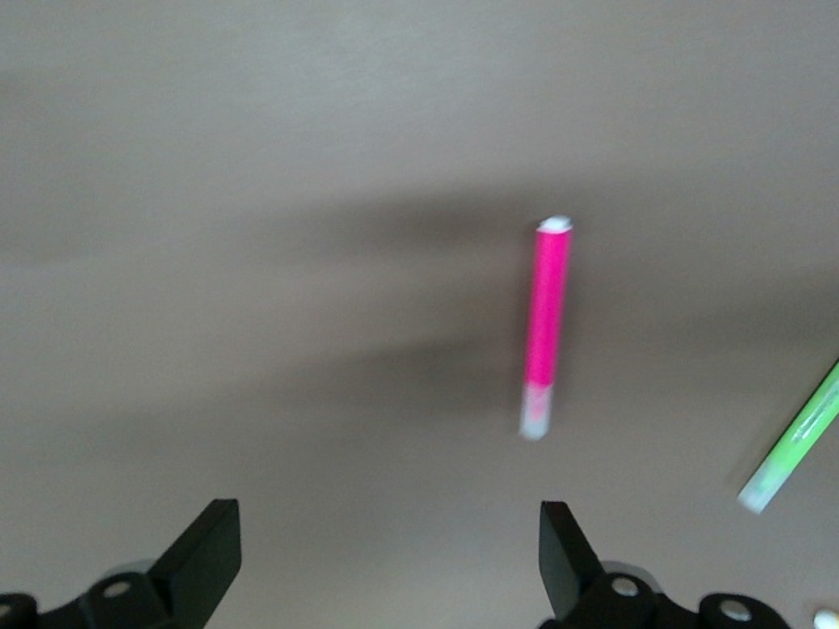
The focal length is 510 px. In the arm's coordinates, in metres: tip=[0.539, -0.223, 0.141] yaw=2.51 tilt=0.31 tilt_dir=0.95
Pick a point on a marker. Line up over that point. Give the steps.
Marker: at (555, 229)
Where the gripper would land: (403, 333)
Error right in the picture ≈ 0.082 m
Error up in the picture ≈ 0.061 m
Picture right, in the arm's axes = (cos(yaw), sin(yaw)) = (cos(2.51), sin(2.51)) = (-0.807, 0.590)
Picture up, in the arm's axes = (-sin(yaw), cos(yaw)) = (-0.590, -0.807)
Move = error right × picture right + error up × picture up = 0.082 × (-0.807, 0.590) + 0.061 × (-0.590, -0.807) = (-0.102, -0.001) m
Target = tip + move = (0.539, -0.223) + (-0.102, -0.001) = (0.437, -0.224) m
Length of the move = √((-0.102)² + (-0.001)²) = 0.102 m
Lined up before the move (within 0.02 m)? 0.102 ≥ 0.02, so no
